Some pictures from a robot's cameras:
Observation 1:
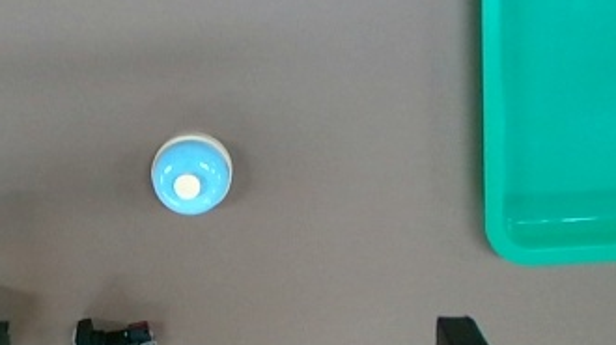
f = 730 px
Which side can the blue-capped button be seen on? Left.
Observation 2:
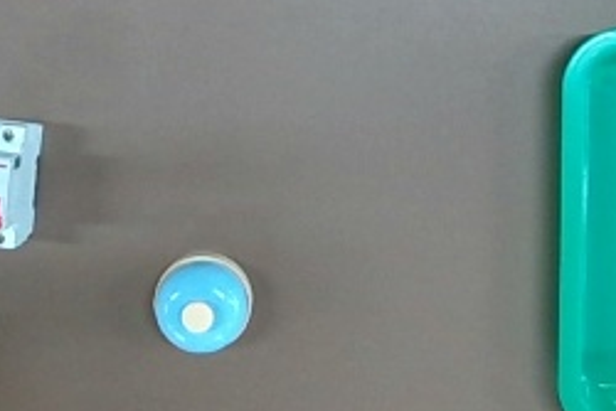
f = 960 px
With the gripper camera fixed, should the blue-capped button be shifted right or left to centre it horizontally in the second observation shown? Right.
